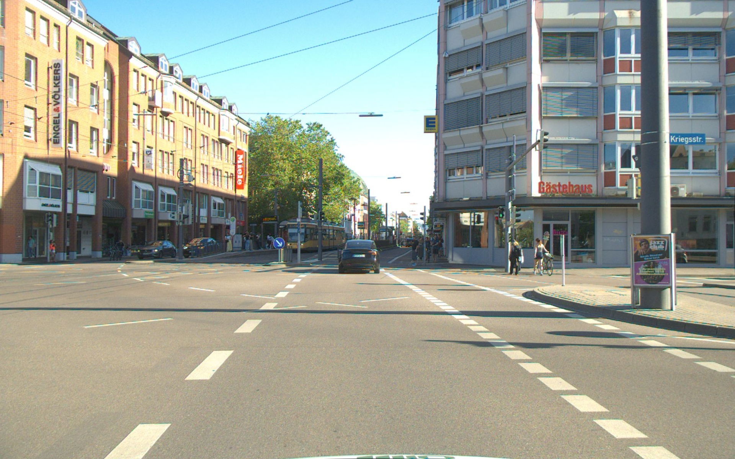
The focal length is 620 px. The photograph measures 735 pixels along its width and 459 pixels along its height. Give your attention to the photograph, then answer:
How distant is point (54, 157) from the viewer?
4336cm

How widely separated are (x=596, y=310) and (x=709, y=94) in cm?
2815

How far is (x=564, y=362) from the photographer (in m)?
7.16

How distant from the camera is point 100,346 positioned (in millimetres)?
8523

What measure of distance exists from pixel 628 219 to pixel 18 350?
106 feet

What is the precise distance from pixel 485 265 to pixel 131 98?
35656 millimetres

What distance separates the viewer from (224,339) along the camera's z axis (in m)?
8.90

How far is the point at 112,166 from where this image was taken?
2103 inches

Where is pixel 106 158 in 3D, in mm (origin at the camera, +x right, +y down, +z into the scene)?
(-23096, -5536, 53587)

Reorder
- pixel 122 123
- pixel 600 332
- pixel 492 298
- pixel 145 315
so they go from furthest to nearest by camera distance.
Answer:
1. pixel 122 123
2. pixel 492 298
3. pixel 145 315
4. pixel 600 332

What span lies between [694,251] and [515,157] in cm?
1191

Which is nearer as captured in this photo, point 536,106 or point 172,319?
point 172,319

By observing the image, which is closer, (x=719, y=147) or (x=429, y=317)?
(x=429, y=317)

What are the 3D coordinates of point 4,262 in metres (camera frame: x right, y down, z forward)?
(-23.35, 2.22, 39.04)

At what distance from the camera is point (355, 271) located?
26.3 meters

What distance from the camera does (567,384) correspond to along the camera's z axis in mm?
6183

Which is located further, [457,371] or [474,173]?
[474,173]

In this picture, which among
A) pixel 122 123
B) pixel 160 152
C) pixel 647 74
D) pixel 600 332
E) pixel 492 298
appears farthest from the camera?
pixel 160 152

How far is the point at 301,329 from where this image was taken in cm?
980

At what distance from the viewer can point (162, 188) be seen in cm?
6085

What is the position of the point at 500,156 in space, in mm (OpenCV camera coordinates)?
(7320, -3836, 35720)

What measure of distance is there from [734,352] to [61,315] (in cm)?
1154

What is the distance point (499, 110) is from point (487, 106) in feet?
2.94
